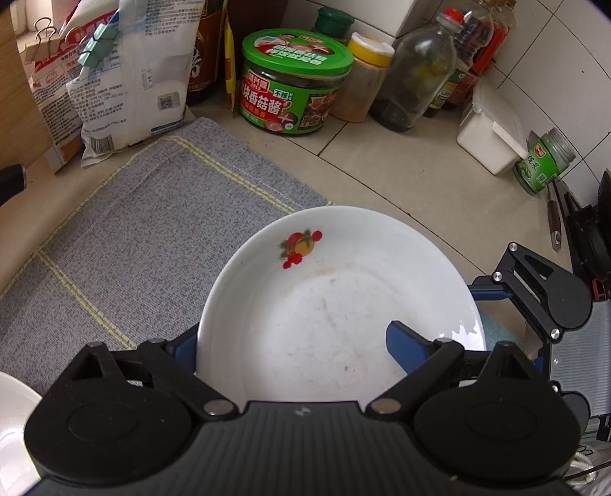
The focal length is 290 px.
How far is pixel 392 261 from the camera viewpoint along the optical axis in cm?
18.3

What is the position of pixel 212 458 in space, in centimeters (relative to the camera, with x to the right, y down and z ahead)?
(-1.7, 3.9, 4.3)

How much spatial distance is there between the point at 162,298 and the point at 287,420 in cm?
13.6

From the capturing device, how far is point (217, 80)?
24.6 cm

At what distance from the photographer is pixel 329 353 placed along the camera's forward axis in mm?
158

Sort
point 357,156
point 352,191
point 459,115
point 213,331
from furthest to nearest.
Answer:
point 459,115 → point 357,156 → point 352,191 → point 213,331

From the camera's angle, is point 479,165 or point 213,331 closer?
point 213,331

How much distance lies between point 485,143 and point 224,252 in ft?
1.25

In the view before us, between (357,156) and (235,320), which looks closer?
(235,320)

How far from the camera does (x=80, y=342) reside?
0.435 ft

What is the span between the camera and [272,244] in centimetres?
15.3

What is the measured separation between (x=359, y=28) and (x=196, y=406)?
14.40 inches

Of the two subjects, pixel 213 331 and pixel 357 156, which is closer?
pixel 213 331

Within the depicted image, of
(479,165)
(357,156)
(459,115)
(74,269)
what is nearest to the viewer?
(74,269)

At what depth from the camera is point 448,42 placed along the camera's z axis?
8.14 inches

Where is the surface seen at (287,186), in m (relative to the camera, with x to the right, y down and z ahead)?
(-0.012, -0.056, 0.224)

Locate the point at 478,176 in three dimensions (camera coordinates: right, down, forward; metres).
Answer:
(0.252, -0.114, 0.338)

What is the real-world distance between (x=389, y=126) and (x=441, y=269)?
21.5 centimetres

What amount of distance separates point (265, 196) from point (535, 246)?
391 millimetres

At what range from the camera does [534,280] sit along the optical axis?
0.15m

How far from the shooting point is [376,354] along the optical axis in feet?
0.54

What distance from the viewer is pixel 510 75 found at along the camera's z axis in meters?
0.45

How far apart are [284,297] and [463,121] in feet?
1.37
